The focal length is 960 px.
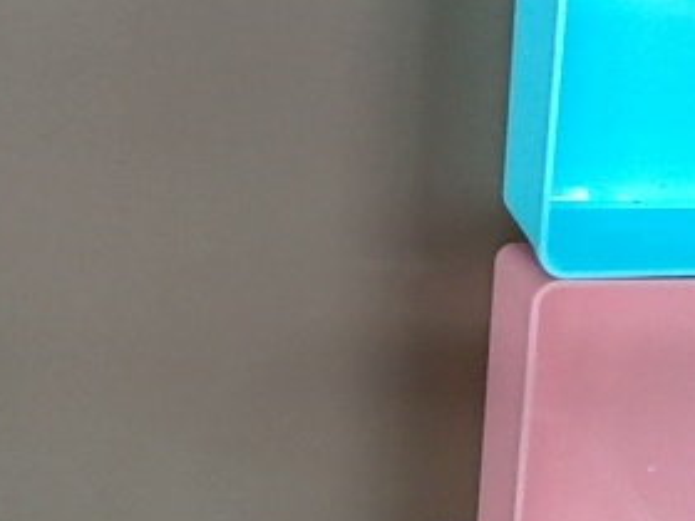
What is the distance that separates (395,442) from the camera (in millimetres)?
645

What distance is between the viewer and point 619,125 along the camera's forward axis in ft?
1.967

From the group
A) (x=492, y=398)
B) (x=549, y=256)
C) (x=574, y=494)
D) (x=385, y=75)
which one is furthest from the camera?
(x=574, y=494)

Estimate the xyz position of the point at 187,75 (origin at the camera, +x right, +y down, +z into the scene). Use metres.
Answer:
(-0.095, -0.109, 0.555)

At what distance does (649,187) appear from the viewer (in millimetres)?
613

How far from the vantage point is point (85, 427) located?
614mm

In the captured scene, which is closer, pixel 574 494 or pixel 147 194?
pixel 147 194

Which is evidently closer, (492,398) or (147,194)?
(147,194)

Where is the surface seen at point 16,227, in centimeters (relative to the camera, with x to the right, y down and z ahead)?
(-20.3, -2.0, 56.8)

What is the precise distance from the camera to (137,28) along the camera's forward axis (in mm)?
543

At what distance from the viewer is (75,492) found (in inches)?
24.68

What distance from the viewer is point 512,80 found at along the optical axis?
0.575 metres

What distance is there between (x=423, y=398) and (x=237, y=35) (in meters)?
0.260

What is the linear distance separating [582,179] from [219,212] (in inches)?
8.72

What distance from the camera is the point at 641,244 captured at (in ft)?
1.833

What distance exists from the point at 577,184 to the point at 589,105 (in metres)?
0.049

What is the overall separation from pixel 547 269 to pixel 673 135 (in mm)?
153

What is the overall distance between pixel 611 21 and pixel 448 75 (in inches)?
3.97

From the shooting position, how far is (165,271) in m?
0.589

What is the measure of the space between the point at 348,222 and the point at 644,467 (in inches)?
10.28

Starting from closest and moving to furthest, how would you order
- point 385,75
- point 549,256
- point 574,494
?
point 549,256 → point 385,75 → point 574,494

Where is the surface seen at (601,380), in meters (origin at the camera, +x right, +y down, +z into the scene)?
(0.160, 0.076, 0.647)

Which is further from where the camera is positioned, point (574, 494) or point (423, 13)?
point (574, 494)
